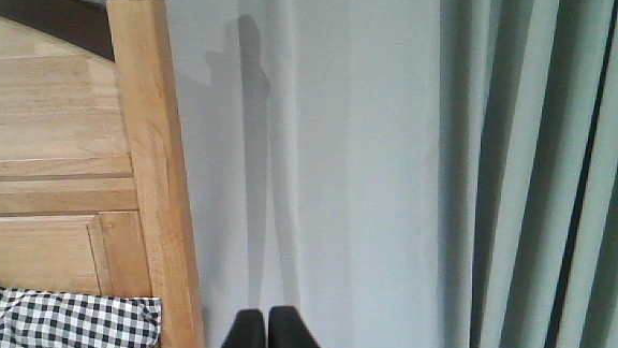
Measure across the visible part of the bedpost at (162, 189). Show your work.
Physical span: about 6.9 cm
Endpoints: (137, 192), (185, 187)
Span in pixels = sqrt((185 - 137)^2 + (192 - 187)^2) = 48 px
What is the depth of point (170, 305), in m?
0.82
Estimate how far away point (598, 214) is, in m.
0.90
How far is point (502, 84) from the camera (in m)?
0.88
